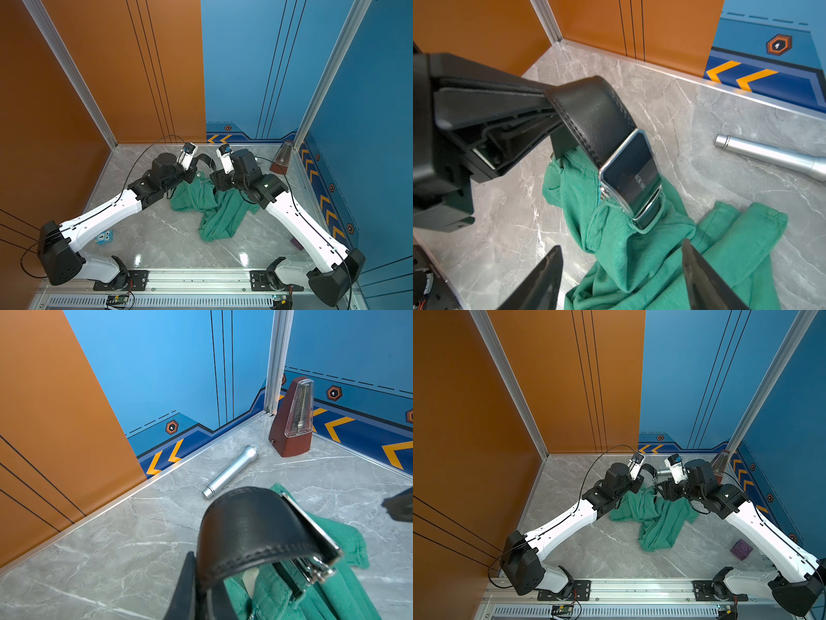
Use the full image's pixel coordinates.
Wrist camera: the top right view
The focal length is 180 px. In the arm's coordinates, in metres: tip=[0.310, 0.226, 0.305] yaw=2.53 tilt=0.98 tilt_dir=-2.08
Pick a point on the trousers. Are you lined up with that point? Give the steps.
Trousers: at (649, 267)
Where the gripper would land if lowered vertically: (645, 258)
Gap right in the picture ~ 0.005 m
Gap up in the picture ~ -0.010 m
Picture right, in the arm's axes = (cos(yaw), sin(yaw)) = (cos(2.53), sin(2.53)) = (-0.819, 0.574)
Picture up, in the arm's axes = (-sin(yaw), cos(yaw)) = (-0.574, -0.819)
Move = gap right * picture right + gap up * picture up = 0.005 * (-0.819, 0.574) + (-0.010) * (-0.574, -0.819) = (0.002, 0.011) m
Goal = tip + move = (0.310, 0.226) + (0.002, 0.011) = (0.312, 0.237) m
Distance to move = sqrt(0.002**2 + 0.011**2) = 0.011 m
Lined up (within 0.02 m)? 0.011 < 0.02, so yes
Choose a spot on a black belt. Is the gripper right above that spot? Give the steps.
Black belt: at (594, 112)
Where the gripper would land if lowered vertically: (645, 258)
Gap right in the picture ~ -0.016 m
Gap up in the picture ~ 0.073 m
Picture right, in the arm's axes = (cos(yaw), sin(yaw)) = (cos(2.53), sin(2.53)) = (-0.819, 0.574)
Picture up, in the arm's axes = (-sin(yaw), cos(yaw)) = (-0.574, -0.819)
Move = gap right * picture right + gap up * picture up = -0.016 * (-0.819, 0.574) + 0.073 * (-0.574, -0.819) = (-0.029, -0.069) m
Goal = tip + move = (0.310, 0.226) + (-0.029, -0.069) = (0.281, 0.157) m
Distance to move = sqrt((-0.029)**2 + (-0.069)**2) = 0.075 m
Lined up (within 0.02 m)? 0.075 >= 0.02, so no
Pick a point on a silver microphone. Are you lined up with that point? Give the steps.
Silver microphone: at (781, 159)
Where the gripper would land if lowered vertically: (645, 258)
Gap right in the picture ~ 0.282 m
Gap up in the picture ~ 0.166 m
Picture right, in the arm's axes = (cos(yaw), sin(yaw)) = (cos(2.53), sin(2.53)) = (-0.819, 0.574)
Picture up, in the arm's axes = (-sin(yaw), cos(yaw)) = (-0.574, -0.819)
Move = gap right * picture right + gap up * picture up = 0.282 * (-0.819, 0.574) + 0.166 * (-0.574, -0.819) = (-0.326, 0.026) m
Goal = tip + move = (0.310, 0.226) + (-0.326, 0.026) = (-0.016, 0.252) m
Distance to move = sqrt((-0.326)**2 + 0.026**2) = 0.327 m
Lined up (within 0.02 m)? 0.327 >= 0.02, so no
